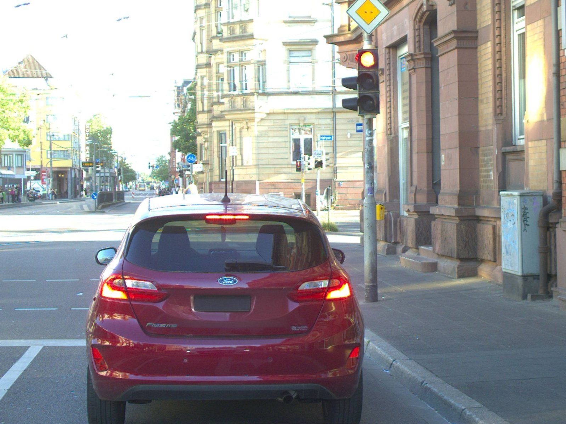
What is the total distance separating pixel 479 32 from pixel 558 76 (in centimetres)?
322

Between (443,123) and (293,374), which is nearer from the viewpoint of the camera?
(293,374)

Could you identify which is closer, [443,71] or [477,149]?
[477,149]

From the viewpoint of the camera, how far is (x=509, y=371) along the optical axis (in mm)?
9486

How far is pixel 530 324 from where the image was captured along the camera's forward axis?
12141mm

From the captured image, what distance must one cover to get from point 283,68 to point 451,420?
58.0 meters

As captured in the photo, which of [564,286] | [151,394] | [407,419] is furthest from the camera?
[564,286]

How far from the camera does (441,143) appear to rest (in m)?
20.1

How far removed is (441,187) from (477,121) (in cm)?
292

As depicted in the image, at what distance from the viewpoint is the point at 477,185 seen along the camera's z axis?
57.1 ft

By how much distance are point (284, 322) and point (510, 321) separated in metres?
6.00

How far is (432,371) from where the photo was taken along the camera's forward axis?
9533 millimetres

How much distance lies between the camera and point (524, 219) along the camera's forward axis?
1430 cm

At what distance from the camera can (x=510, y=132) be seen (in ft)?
54.0

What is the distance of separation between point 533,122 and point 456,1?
3425mm

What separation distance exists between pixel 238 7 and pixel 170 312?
198 ft

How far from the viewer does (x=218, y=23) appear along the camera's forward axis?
80.0m

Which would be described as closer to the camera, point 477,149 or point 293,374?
point 293,374

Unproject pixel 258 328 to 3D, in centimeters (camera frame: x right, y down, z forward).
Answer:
(-14, 67, 696)

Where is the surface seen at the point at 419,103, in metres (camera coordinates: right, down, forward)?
(2.33, -1.84, 20.66)

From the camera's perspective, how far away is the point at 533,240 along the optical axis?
46.3ft

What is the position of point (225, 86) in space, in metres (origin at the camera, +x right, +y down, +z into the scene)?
(-3.46, -7.45, 72.42)

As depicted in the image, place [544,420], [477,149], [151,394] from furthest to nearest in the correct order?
[477,149] → [544,420] → [151,394]
